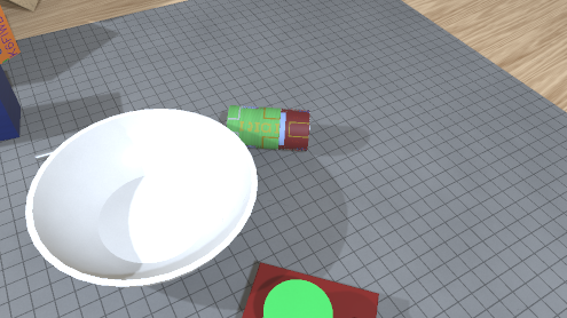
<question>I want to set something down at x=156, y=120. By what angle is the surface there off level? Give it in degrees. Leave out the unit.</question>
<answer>65</answer>
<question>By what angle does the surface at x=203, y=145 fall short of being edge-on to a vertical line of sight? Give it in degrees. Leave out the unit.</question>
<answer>36</answer>
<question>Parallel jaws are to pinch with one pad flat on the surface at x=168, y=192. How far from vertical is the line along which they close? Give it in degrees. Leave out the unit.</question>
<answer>0</answer>
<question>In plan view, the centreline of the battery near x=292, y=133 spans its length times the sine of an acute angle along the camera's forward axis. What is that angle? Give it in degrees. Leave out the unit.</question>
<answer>2</answer>
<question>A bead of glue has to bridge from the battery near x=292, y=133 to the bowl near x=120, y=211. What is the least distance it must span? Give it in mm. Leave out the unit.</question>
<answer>11</answer>
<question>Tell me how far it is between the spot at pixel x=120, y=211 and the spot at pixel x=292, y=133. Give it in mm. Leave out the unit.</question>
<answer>107</answer>
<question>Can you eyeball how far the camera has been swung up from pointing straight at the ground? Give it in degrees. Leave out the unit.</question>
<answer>42</answer>
